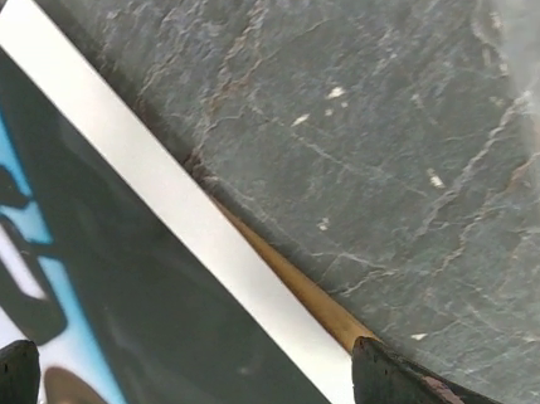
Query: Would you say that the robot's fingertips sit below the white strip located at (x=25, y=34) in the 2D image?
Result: Yes.
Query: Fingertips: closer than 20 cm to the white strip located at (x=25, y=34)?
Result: Yes.
